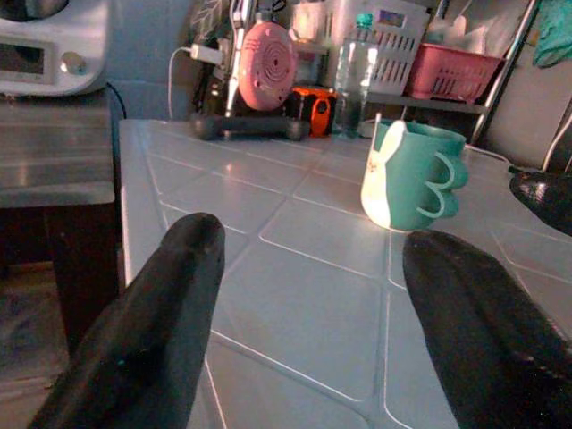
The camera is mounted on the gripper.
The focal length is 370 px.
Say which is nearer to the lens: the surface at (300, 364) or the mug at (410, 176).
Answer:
the surface at (300, 364)
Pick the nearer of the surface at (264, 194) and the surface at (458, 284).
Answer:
the surface at (458, 284)
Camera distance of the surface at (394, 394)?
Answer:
0.176 meters
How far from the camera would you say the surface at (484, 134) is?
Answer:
1.017 meters
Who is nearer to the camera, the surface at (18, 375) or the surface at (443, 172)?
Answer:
the surface at (443, 172)
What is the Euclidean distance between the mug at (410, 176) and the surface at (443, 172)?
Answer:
0.027 meters
